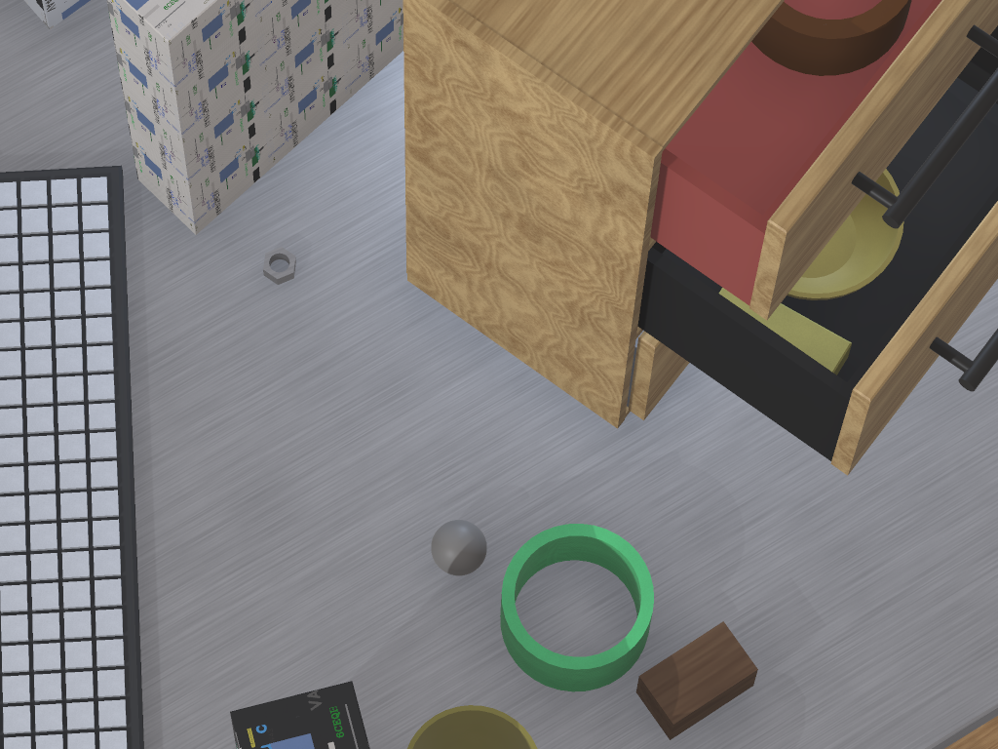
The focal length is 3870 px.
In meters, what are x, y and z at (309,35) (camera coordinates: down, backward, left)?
(-0.205, -2.343, 0.115)

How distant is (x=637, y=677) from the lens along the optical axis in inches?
92.41

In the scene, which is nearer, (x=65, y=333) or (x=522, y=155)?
(x=522, y=155)

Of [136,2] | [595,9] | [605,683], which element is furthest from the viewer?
[605,683]

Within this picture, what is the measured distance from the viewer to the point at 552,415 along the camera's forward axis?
2.41 m

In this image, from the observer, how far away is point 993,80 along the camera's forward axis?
6.918ft

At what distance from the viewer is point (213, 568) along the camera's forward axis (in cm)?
236.7

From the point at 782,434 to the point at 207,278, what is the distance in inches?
14.72

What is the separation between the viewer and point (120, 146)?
2465 mm

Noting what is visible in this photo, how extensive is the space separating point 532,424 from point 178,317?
0.763 feet

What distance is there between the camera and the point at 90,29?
249.4 centimetres

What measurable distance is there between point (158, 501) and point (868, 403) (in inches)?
19.22

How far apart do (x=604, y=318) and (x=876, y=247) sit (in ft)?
0.55

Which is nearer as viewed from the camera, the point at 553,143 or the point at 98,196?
the point at 553,143

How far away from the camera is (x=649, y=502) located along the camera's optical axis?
2.39 meters

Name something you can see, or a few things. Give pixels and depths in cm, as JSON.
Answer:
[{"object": "ball", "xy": [458, 547], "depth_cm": 233.9}, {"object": "block", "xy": [696, 680], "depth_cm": 231.0}]

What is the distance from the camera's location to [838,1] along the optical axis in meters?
2.20

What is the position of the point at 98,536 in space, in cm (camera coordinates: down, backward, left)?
(9.9, -235.5, 24.4)
